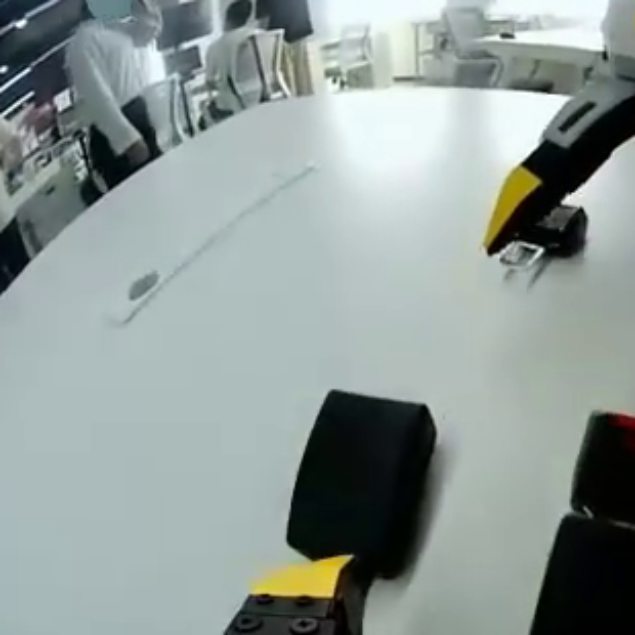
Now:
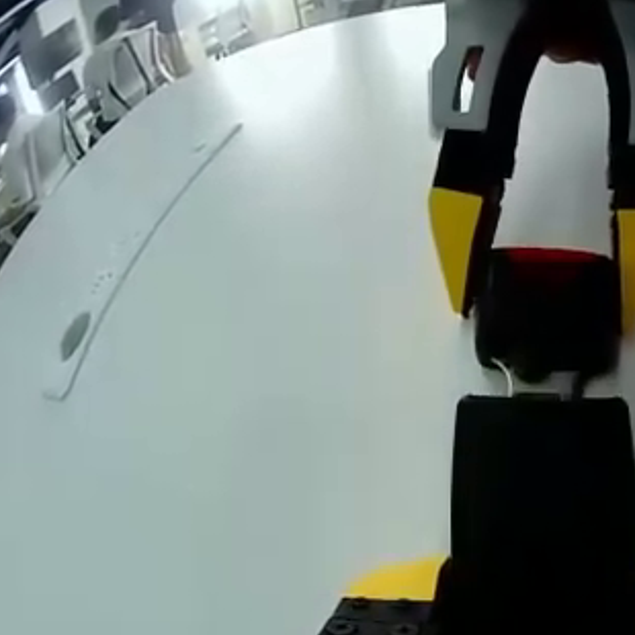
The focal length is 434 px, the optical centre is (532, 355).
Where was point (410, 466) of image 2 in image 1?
hidden
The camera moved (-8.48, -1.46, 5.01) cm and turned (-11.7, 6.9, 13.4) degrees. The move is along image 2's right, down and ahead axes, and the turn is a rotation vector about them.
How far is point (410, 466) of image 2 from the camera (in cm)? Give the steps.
In image 1: hidden, so can't triangulate
Depth by eye ≈ 14.1 cm
